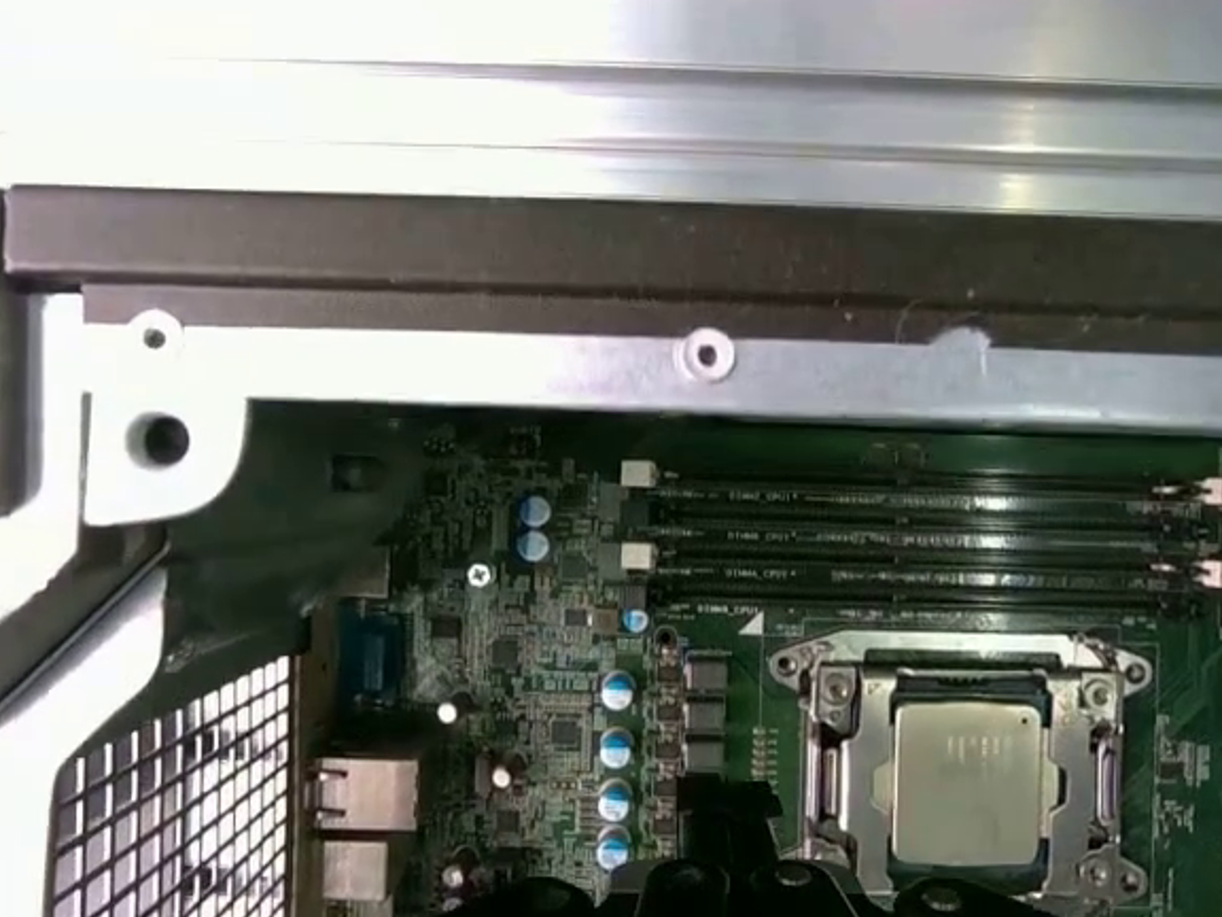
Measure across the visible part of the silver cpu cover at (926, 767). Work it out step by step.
Actual span ~ 8.2 cm
Endpoints: (808, 766), (1120, 770)
Span in pixels = sqrt((1120 - 808)**2 + (770 - 766)**2) = 312 px
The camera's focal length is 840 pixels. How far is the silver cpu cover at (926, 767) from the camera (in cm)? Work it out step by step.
Depth = focal length * actual span / span in pixels = 840 * 8.2 / 312 = 22.1 cm
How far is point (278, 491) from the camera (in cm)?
11.5
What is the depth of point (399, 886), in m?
0.219
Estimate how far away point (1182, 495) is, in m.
0.216
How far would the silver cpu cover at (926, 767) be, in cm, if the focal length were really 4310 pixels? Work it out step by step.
Depth = focal length * actual span / span in pixels = 4310 * 8.2 / 312 = 113.3 cm
